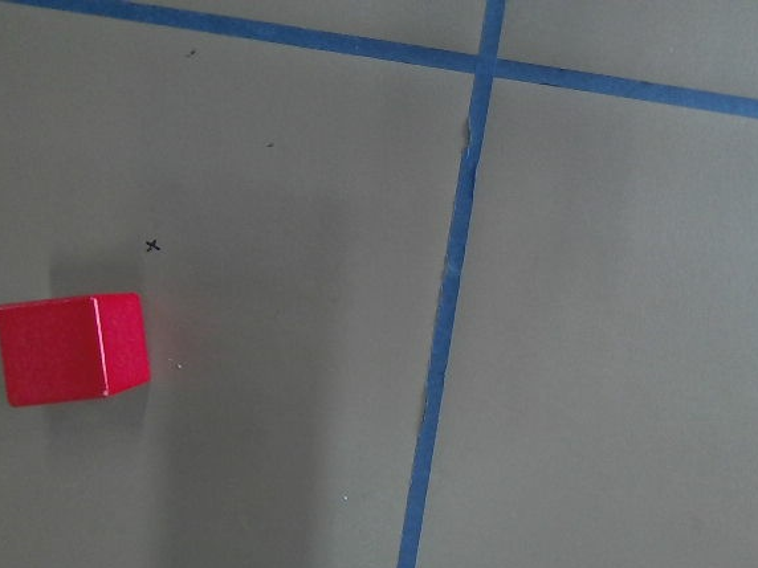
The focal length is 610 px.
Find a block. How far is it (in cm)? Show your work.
Pixel: (77, 347)
Edges: (67, 298), (78, 398)
Apparent size = √((78 - 67)² + (398 - 298)²) = 101 px
Physical size ≈ 4.9 cm
Distance = focal length × physical size / apparent size = 610 × 4.9 / 101 = 29.6 cm
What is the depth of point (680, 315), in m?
0.342
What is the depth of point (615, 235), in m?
0.339
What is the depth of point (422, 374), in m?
0.344
